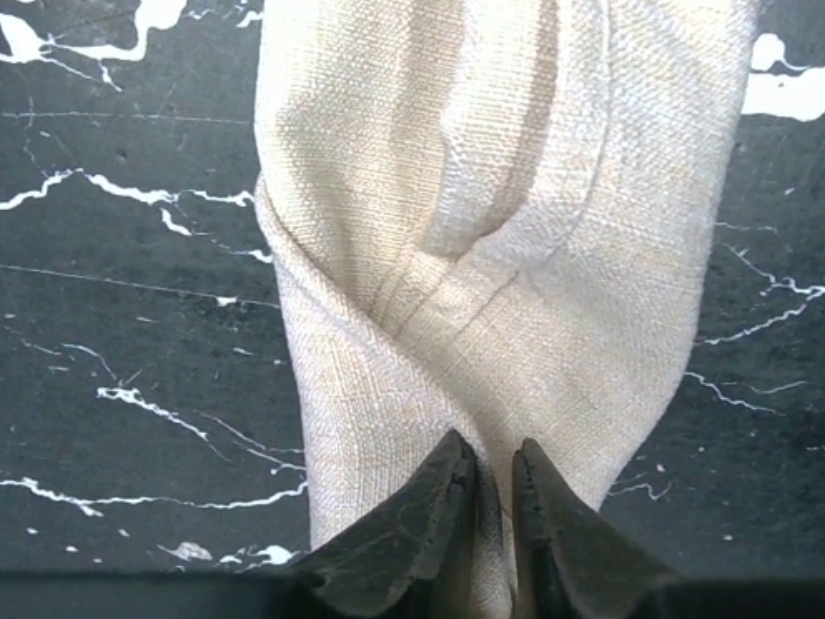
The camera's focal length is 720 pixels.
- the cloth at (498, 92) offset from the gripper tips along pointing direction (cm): 4.1
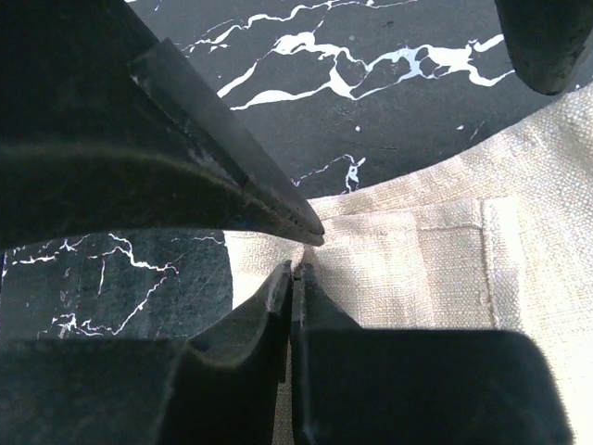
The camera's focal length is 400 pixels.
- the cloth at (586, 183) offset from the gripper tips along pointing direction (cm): 0.8
